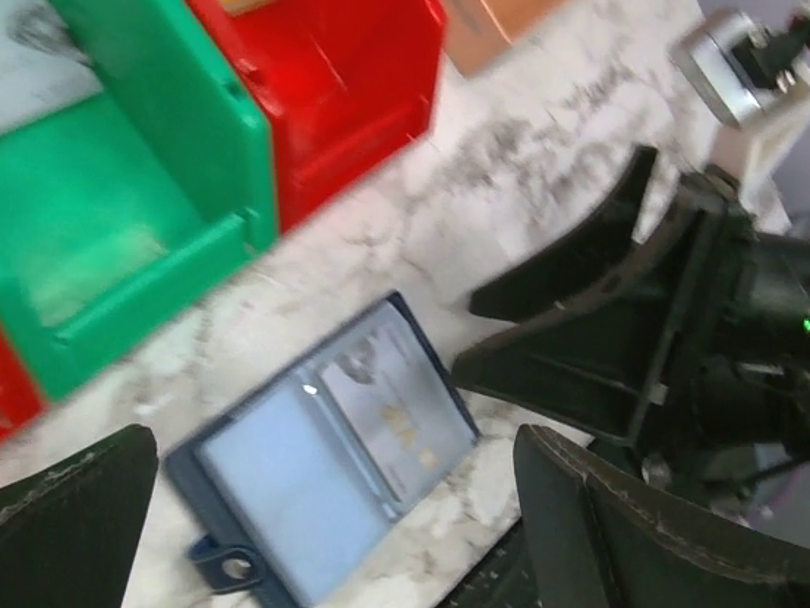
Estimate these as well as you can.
> Which way across the photo must the green bin @ (x=100, y=213) be dragged so that it reaches the card holder @ (x=303, y=472)? Answer right or left.
Right.
> Answer down or up: on screen, which way is the card holder @ (x=303, y=472) from the green bin @ (x=100, y=213)?
Down.
